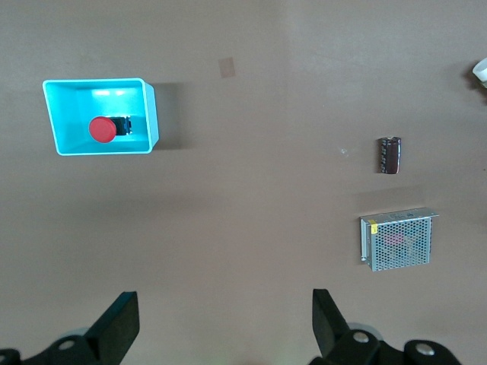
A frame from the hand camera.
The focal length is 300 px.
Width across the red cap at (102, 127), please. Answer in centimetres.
The red cap at (102, 127): about 3.6 centimetres.
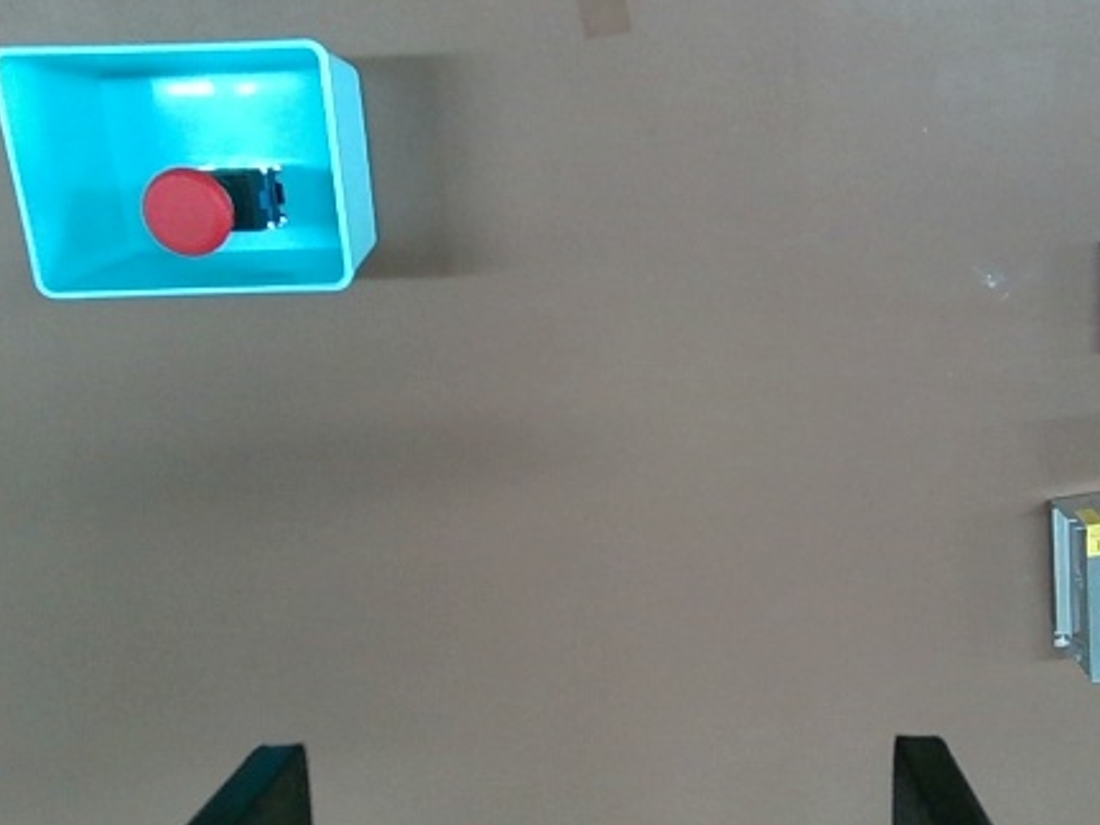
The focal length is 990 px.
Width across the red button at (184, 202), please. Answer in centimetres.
The red button at (184, 202): about 3.6 centimetres.
